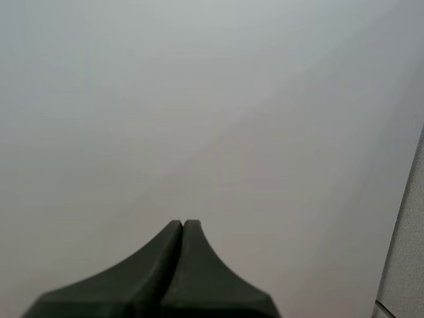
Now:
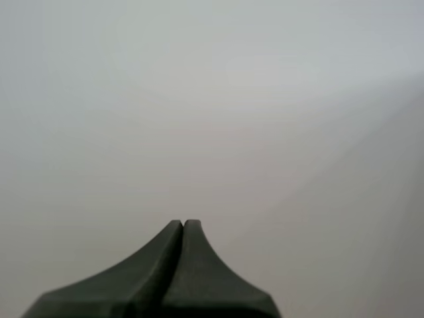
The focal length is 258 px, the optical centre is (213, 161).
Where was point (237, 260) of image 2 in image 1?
[200, 177]
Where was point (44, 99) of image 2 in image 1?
out of view
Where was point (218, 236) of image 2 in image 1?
[178, 149]
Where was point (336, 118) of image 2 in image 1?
[334, 0]
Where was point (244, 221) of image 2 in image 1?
[209, 132]
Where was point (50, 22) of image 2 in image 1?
out of view
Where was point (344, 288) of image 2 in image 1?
[313, 205]
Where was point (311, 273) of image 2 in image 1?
[281, 190]
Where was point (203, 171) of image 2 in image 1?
[157, 66]
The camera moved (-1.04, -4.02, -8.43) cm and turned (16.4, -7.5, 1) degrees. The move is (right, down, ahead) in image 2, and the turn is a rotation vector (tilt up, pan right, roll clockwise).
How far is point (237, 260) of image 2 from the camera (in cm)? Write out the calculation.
Same point in image 1: (200, 177)
Lens distortion: small
With the camera's turn undone = (200, 177) rotated by (-16.4, 7.5, -1) degrees = (235, 255)
Shift in y = 255 - 260 = -5 px, too small to triangulate
Estimated depth: about 43.7 cm
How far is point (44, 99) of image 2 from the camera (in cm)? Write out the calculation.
Same point in image 1: out of view, so can't triangulate
Estimated depth: about 44.7 cm
